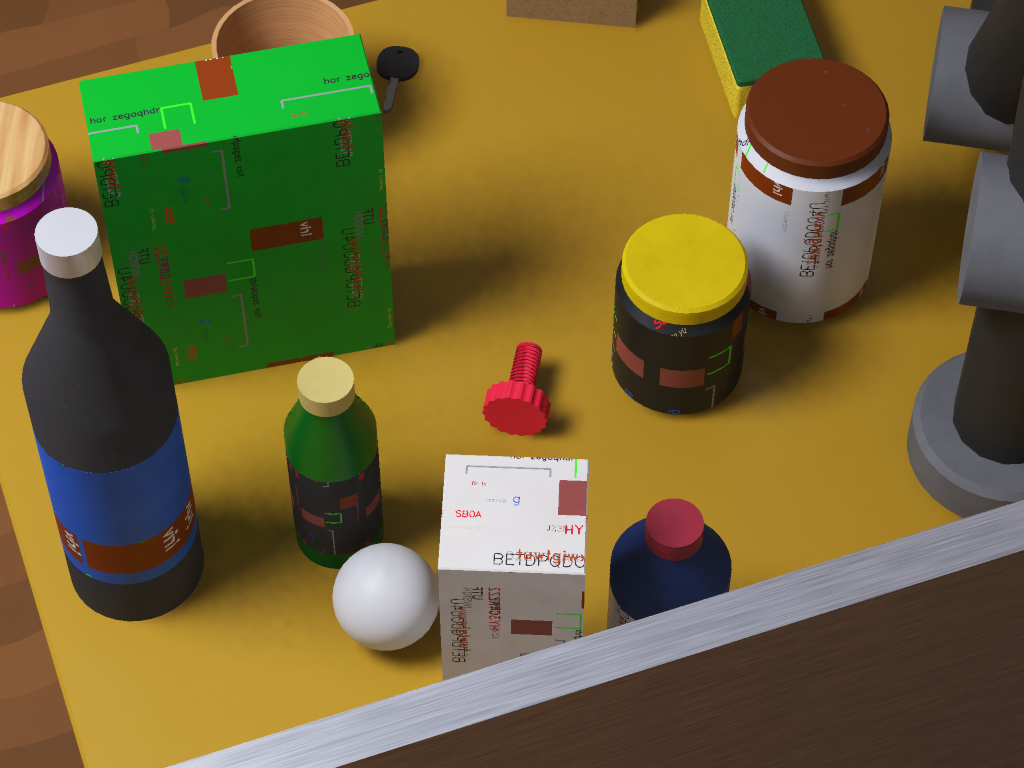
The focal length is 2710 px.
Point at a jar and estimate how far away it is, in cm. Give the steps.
Location: (681, 314)
Edge pixels: (669, 413), (691, 214)
Size in the image = √((691 − 669)² + (413 − 214)²) = 200 px
Real size ≈ 12.0 cm
Depth = focal length × real size / size in the image = 2710 × 12.0 / 200 = 162.6 cm
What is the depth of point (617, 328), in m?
1.569
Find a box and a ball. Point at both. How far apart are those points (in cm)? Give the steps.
Box: at (510, 558), depth ≈ 131.8 cm
Ball: at (386, 596), depth ≈ 146.3 cm
Difference across the image ≈ 7.3 cm
Depth difference = 146.3 − 131.8 = 14.5 cm
Total distance = √(difference across the image² + depth difference²) = √(7.3² + 14.5²) = 16.2 cm
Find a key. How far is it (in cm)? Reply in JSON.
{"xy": [396, 69], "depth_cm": 175.3}
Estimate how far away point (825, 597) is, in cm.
99.0
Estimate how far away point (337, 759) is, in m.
0.951
